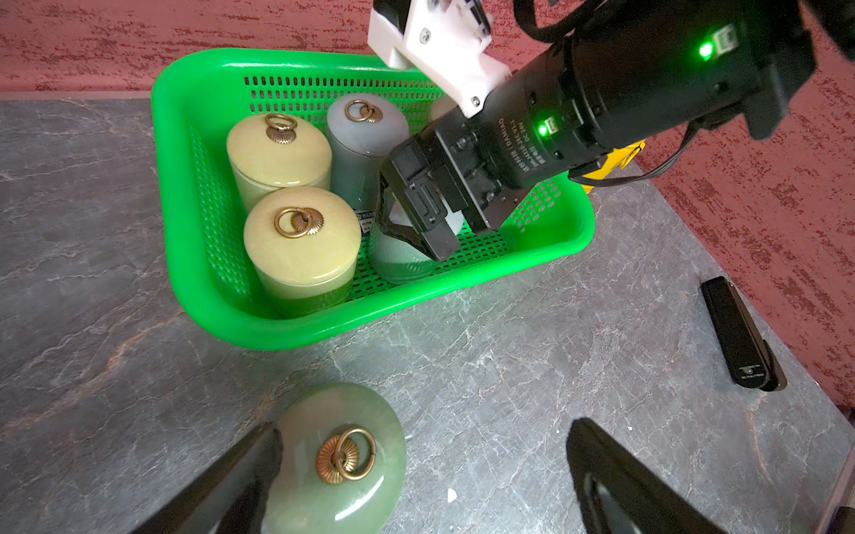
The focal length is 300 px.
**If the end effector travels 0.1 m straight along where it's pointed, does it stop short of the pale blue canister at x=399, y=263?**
Yes.

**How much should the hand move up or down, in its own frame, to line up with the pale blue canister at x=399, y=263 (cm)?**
Down by 3.7 cm.

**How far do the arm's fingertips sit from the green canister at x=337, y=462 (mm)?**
88 mm.

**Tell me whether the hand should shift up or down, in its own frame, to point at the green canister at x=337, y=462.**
Down.

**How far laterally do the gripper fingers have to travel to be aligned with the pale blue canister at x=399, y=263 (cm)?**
Left by 2.3 cm.

